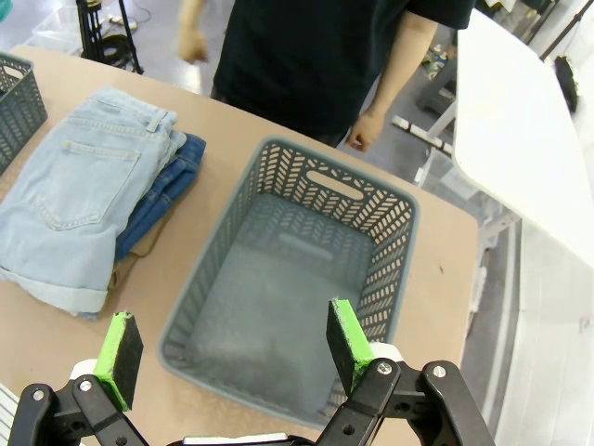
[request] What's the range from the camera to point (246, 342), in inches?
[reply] approximately 16.5 inches
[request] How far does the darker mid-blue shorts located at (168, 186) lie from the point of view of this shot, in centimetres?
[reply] approximately 44.6 centimetres
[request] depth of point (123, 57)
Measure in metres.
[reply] approximately 1.680 metres
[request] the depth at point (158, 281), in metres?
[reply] approximately 0.430 metres
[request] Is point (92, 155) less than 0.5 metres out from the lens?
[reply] yes
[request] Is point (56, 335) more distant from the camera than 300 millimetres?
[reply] yes
